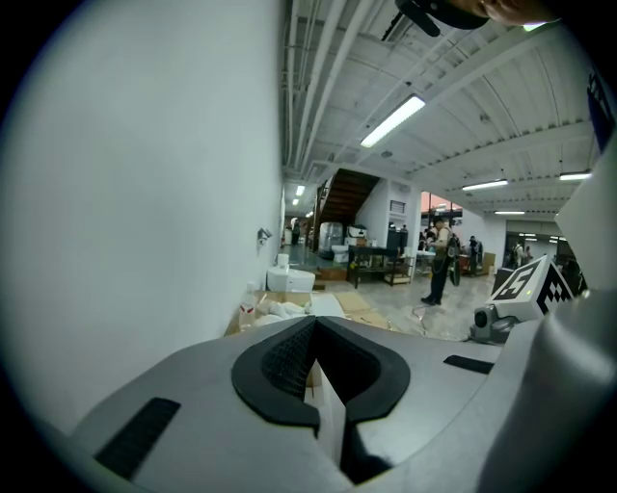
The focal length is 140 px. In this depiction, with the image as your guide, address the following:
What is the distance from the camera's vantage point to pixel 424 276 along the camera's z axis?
3.58 m

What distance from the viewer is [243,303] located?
0.51 m

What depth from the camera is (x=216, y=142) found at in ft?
1.14

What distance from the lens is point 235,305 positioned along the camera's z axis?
65.8 centimetres

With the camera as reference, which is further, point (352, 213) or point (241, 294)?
point (352, 213)

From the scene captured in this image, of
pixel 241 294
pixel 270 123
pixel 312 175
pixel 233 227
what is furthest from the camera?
pixel 312 175

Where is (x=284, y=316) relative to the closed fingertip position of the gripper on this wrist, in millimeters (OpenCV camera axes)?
(-128, 255, 491)

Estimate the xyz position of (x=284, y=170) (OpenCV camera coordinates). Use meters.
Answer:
(-0.659, -1.823, 3.267)

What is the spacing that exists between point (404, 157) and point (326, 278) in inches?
122.88

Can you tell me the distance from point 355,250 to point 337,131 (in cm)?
222.1

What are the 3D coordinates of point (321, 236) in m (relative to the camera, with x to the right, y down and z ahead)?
(0.280, -0.303, 4.404)

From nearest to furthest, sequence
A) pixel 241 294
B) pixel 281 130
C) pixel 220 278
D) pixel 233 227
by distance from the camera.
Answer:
pixel 220 278 < pixel 233 227 < pixel 241 294 < pixel 281 130

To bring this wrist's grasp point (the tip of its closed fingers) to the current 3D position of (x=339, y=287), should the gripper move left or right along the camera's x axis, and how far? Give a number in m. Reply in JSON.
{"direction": "right", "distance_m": 0.541}

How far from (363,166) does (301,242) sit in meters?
3.24

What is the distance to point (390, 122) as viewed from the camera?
1329 millimetres

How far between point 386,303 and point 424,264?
243.5 cm

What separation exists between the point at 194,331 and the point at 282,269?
0.99 metres

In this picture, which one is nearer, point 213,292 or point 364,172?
point 213,292

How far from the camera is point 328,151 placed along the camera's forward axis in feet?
8.91

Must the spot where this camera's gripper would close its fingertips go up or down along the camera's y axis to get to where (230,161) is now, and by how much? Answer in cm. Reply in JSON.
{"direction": "up", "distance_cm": 39.0}

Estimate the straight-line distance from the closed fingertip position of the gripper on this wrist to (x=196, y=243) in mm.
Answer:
396

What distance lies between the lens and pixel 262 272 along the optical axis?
5.022ft

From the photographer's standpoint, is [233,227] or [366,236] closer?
[233,227]

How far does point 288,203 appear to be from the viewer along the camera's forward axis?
500.3cm

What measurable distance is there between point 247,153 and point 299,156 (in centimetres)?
226.2

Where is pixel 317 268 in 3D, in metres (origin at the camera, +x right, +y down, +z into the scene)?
(0.120, 0.485, 3.216)

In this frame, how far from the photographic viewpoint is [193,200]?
30.1cm
